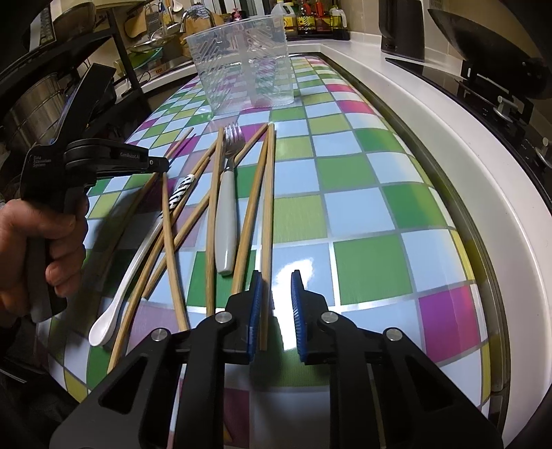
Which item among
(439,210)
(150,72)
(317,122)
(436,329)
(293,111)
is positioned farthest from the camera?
(150,72)

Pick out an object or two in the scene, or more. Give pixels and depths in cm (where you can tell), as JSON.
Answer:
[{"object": "black appliance", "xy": [402, 31]}, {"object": "white-handled fork", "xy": [226, 221], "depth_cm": 15.5}, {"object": "white spoon", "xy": [137, 255], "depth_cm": 15.0}, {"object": "dark wok", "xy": [483, 37]}]

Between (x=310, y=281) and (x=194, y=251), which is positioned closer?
(x=310, y=281)

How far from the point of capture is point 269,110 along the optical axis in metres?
0.292

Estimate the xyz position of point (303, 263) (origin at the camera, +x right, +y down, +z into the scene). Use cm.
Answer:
(1.8, 2.4, 13.7)

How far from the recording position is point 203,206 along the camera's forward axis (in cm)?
18.0

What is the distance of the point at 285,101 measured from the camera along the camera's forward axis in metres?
0.296

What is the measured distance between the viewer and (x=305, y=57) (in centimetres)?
55.4

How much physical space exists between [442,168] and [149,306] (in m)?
0.275

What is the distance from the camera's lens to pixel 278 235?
15.4 cm

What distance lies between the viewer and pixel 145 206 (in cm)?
20.1

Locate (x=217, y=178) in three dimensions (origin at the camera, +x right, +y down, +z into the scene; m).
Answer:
(-0.055, -0.045, 0.190)

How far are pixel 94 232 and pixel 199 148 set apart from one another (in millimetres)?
178

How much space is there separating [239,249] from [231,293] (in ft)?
0.103

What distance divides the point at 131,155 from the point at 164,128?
24.8cm

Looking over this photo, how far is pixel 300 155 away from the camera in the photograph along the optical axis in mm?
207

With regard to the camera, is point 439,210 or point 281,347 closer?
point 281,347

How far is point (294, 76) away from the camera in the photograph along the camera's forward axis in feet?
1.309
